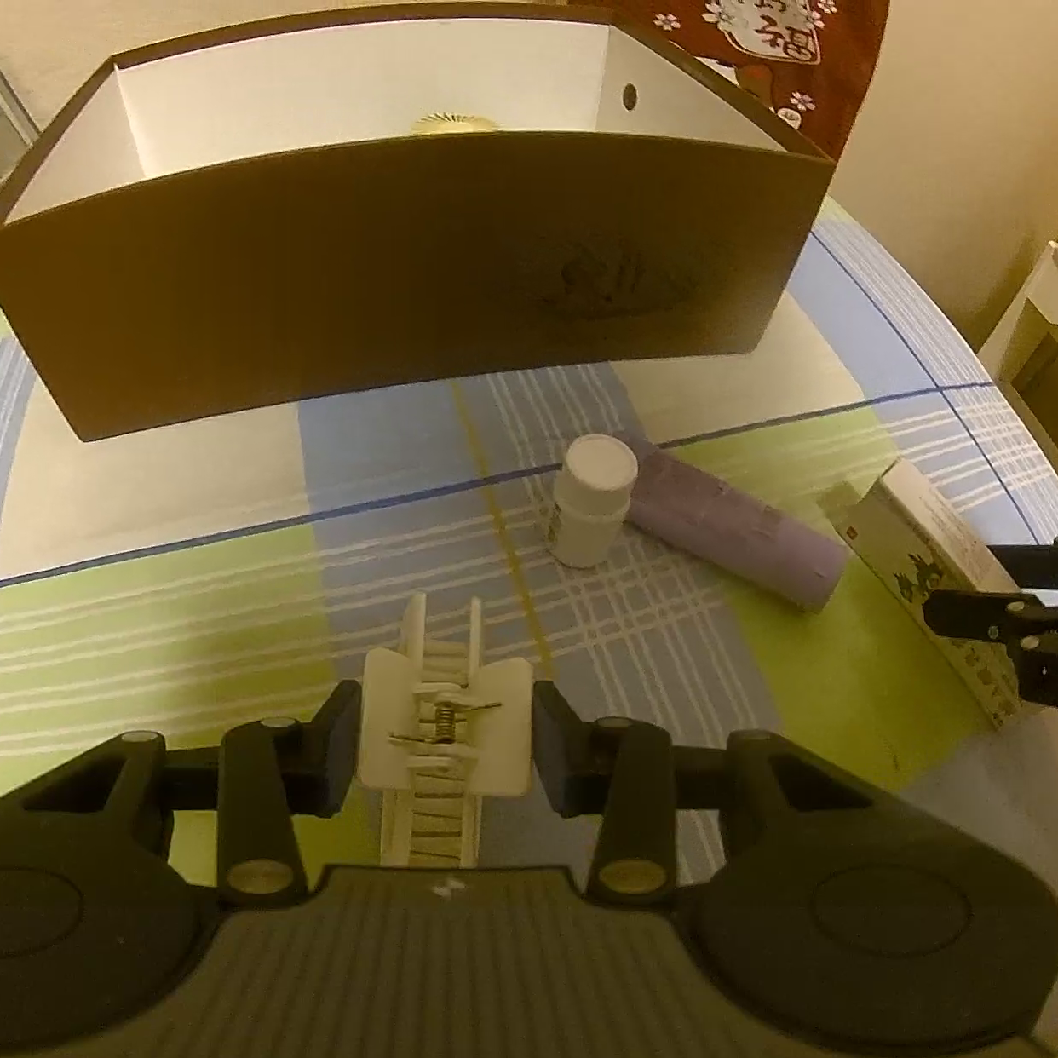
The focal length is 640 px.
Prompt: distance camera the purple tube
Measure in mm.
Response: 221

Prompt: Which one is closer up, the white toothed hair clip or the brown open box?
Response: white toothed hair clip

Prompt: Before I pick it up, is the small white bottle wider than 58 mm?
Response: nope

